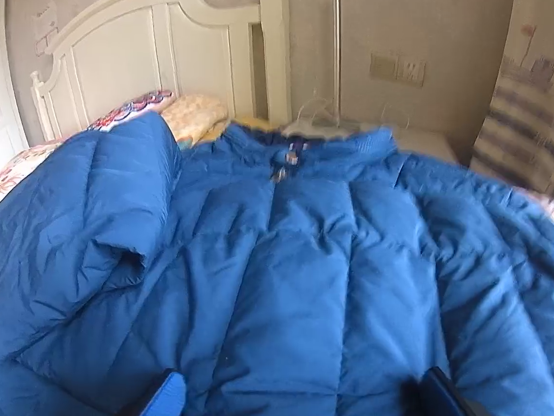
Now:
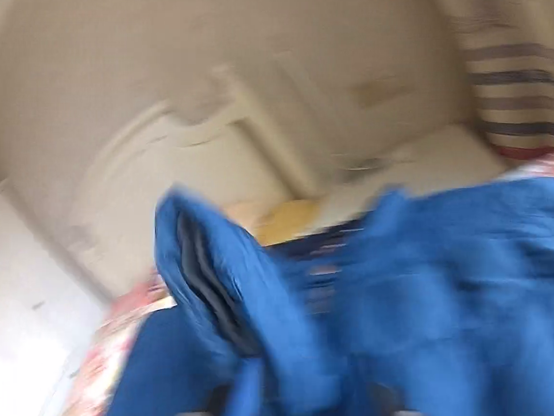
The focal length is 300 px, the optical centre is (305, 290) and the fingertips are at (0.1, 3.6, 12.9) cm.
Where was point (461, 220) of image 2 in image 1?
[445, 181]
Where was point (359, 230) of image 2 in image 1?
[344, 141]
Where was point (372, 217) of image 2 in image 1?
[360, 137]
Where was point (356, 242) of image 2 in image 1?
[337, 149]
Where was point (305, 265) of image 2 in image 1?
[269, 149]
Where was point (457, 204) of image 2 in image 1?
[441, 170]
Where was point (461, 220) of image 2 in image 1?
[444, 180]
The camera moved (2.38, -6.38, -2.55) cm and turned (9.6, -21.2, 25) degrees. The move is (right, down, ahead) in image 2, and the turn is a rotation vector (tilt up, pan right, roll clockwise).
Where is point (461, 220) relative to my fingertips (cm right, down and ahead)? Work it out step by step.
Same point in image 1: (445, 181)
Lens distortion: too large to triangulate
Depth: about 21.6 cm
Right of the camera: about 12.8 cm
Down from the camera: about -5.7 cm
From the fingertips = (right, down, depth) - fingertips = (12.8, -5.7, 21.6) - (0.1, 3.6, 12.9) = (12.7, -9.3, 8.7) cm
Between the fingers? no
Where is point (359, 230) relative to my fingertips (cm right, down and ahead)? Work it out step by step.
Same point in image 1: (344, 141)
Lens distortion: too large to triangulate
Depth: about 28.8 cm
Right of the camera: about 5.3 cm
Down from the camera: about -5.9 cm
From the fingertips = (right, down, depth) - fingertips = (5.3, -5.9, 28.8) - (0.1, 3.6, 12.9) = (5.2, -9.5, 15.9) cm
Between the fingers? no
